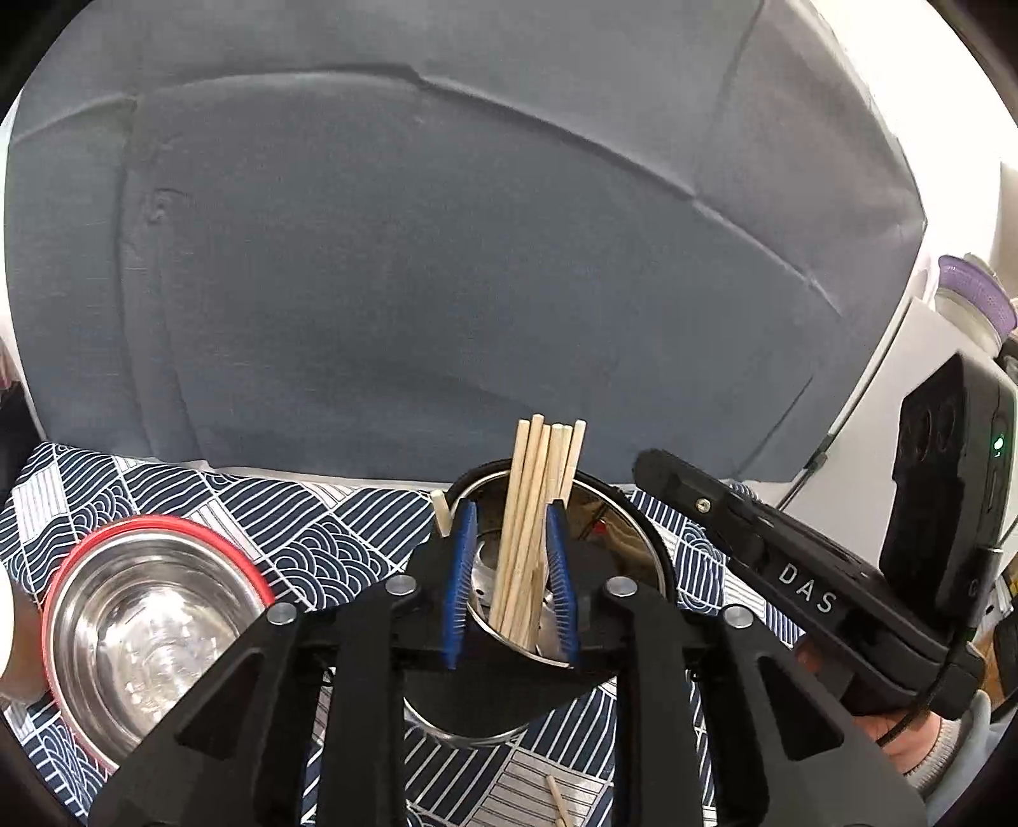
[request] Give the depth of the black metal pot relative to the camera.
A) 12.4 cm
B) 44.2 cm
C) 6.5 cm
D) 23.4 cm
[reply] A
